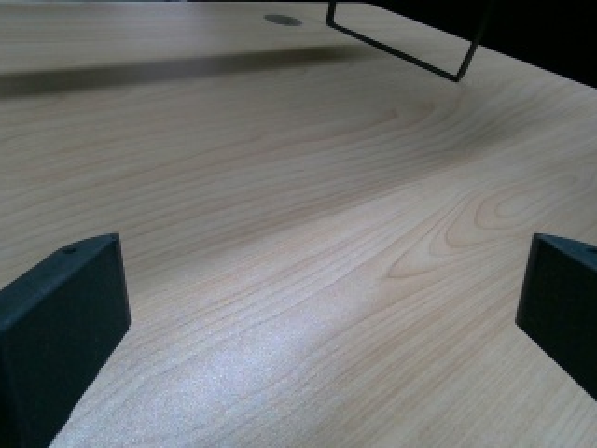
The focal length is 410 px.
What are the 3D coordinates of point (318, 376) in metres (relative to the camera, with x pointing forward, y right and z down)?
(0.112, 0.005, 0.042)

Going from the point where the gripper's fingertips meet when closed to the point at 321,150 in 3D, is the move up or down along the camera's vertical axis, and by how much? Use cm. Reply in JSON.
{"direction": "up", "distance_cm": 4.4}

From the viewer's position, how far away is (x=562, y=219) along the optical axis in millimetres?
199

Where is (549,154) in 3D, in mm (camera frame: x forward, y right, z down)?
(257, 156, -44)

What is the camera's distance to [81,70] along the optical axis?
0.770ft

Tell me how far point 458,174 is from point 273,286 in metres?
0.131

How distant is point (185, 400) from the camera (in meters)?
0.100

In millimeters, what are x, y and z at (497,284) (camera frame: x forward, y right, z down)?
(154, 74, 23)

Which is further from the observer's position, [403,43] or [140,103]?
[403,43]

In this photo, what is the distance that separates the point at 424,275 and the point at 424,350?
0.033m

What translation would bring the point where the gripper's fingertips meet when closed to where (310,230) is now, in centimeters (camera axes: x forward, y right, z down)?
(4.6, -0.1, -0.4)

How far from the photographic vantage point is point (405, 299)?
140 mm

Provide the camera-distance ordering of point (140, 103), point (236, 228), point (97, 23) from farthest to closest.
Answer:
point (97, 23)
point (140, 103)
point (236, 228)

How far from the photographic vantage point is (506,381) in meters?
0.122

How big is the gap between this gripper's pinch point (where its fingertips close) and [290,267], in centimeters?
3.1

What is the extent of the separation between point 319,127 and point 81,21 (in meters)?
0.216

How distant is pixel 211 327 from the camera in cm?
11.7

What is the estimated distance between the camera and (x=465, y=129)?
262 mm

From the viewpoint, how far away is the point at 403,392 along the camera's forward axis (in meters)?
0.113

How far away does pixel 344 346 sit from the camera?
0.121 m

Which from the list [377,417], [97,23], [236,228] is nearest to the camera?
[377,417]

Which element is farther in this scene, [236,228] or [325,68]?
[325,68]

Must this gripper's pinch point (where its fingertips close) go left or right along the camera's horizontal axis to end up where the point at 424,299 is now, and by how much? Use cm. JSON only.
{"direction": "right", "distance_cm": 3.8}

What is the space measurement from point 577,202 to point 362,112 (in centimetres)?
12.6

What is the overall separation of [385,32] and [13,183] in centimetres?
38.6

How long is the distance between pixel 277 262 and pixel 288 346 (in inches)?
1.32

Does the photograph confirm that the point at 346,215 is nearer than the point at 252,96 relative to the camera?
Yes
